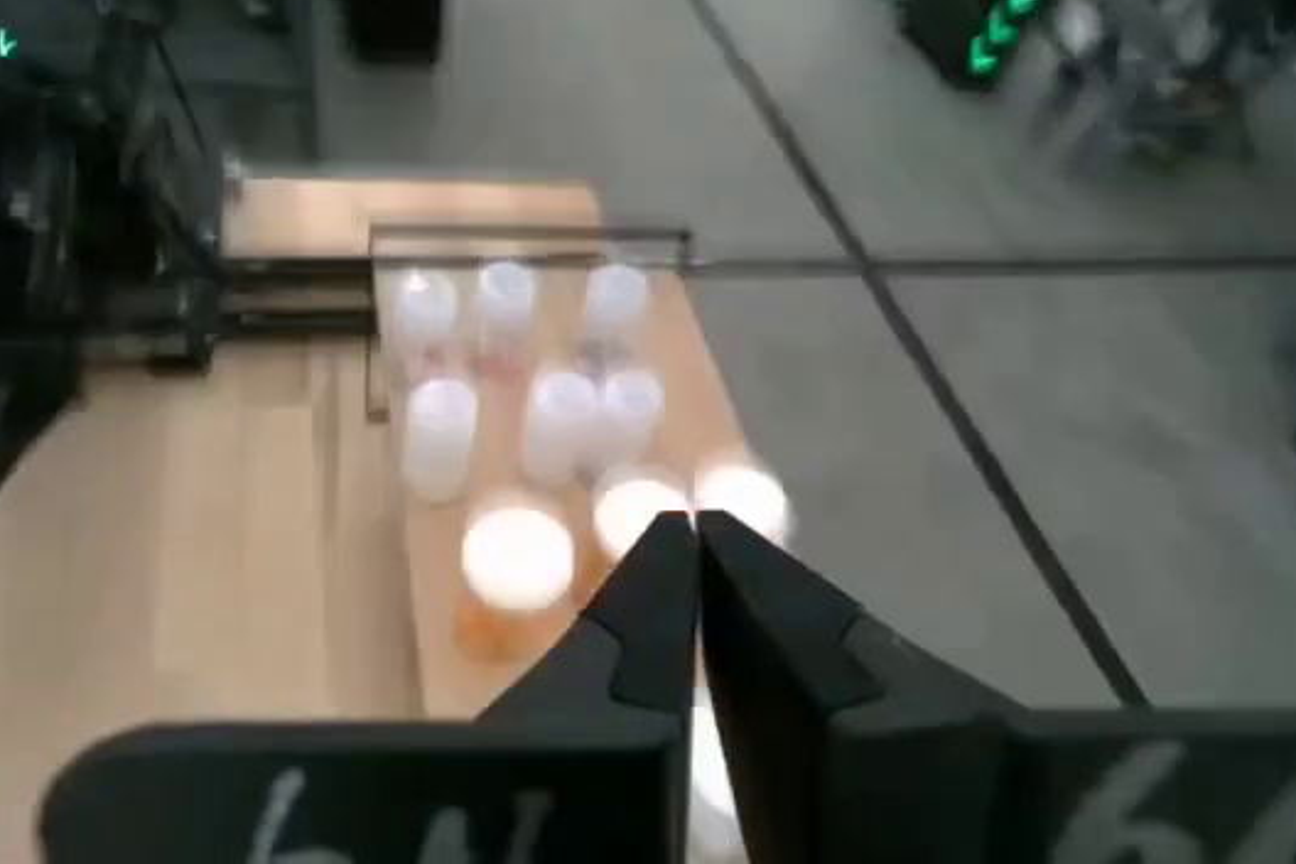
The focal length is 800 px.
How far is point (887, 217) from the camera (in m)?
2.23
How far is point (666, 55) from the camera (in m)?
2.48
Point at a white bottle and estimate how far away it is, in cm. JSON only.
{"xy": [443, 401], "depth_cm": 37.5}
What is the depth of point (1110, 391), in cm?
201.7
